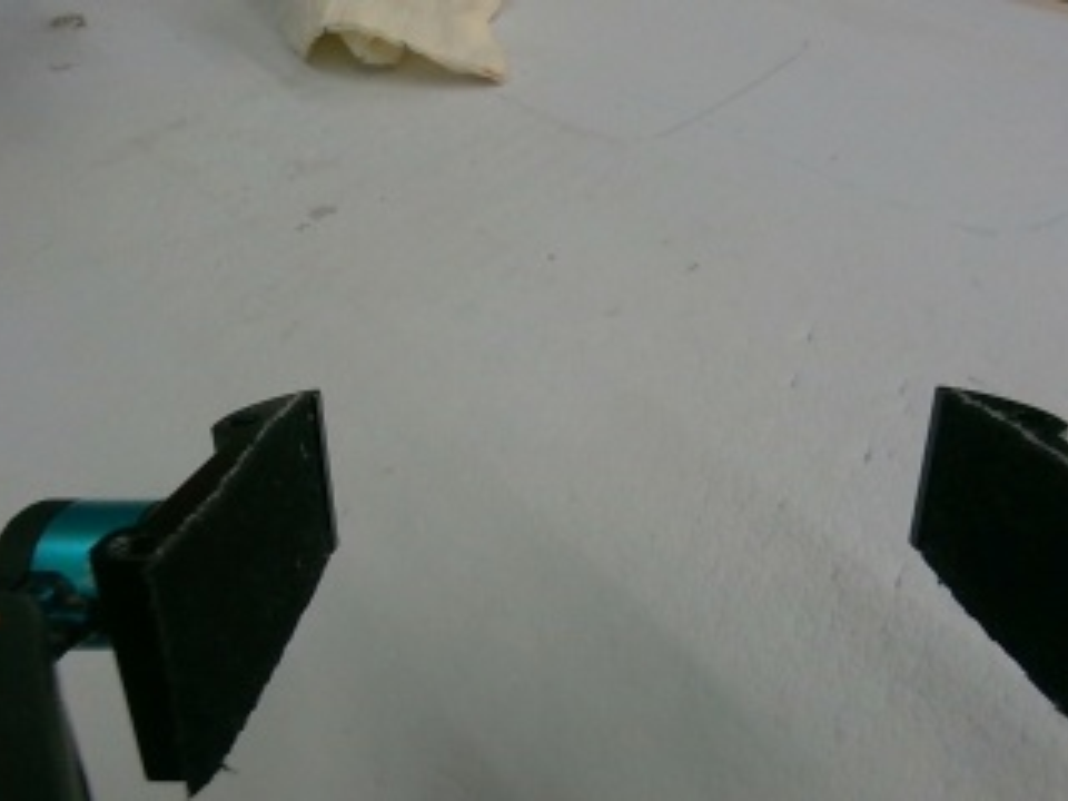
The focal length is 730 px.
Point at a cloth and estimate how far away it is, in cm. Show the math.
Pixel: (398, 38)
Edge pixels: (288, 41), (495, 41)
Size in the image = 495 − 288 = 207 px
True size ≈ 9.0 cm
Depth = focal length × true size / size in the image = 730 × 9.0 / 207 = 31.7 cm
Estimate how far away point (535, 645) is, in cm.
14.6
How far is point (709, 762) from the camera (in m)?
0.131
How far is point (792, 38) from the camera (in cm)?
33.8
